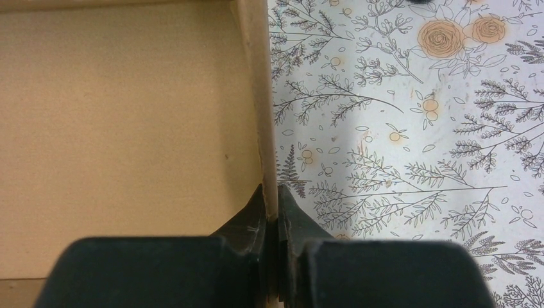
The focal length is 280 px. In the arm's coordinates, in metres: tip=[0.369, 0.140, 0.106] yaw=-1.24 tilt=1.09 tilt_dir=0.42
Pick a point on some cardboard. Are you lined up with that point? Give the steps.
Cardboard: at (129, 151)
Spot straight below the gripper: (292, 200)
Offset right in the image ~ -0.079 m
Offset up in the image ~ 0.022 m
Image right, in the arm's axes = (cos(yaw), sin(yaw)) = (cos(-1.24), sin(-1.24)) = (0.325, -0.946)
Image up, in the arm's axes = (-sin(yaw), cos(yaw)) = (0.946, 0.325)
Move = offset right * image right + offset up * image up = -0.079 * (0.325, -0.946) + 0.022 * (0.946, 0.325) = (-0.005, 0.082) m
New position = tip + move = (0.369, 0.140) + (-0.005, 0.082) = (0.364, 0.222) m
Distance to move = sqrt((-0.005)**2 + 0.082**2) = 0.082 m
Lined up (within 0.02 m)? 0.082 >= 0.02, so no
